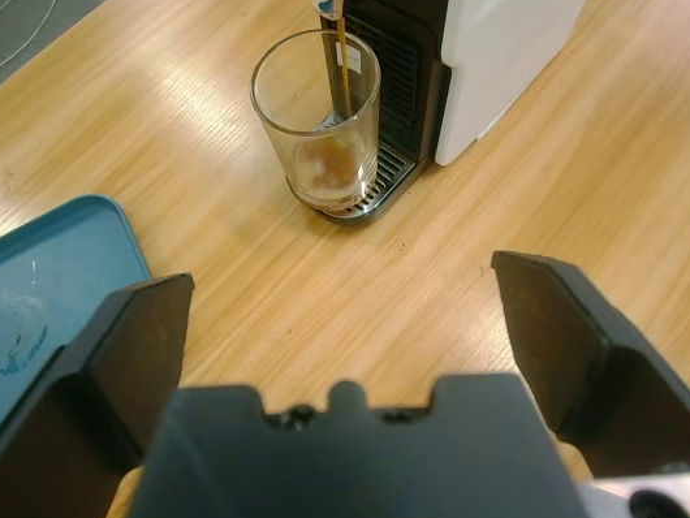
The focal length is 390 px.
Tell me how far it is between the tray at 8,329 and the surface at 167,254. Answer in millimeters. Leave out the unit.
136
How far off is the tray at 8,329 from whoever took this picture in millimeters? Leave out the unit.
294
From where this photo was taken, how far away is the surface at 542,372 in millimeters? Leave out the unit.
90
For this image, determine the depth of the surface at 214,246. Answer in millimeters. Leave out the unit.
311
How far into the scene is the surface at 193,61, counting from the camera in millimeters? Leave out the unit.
394
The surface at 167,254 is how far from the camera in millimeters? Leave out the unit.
311
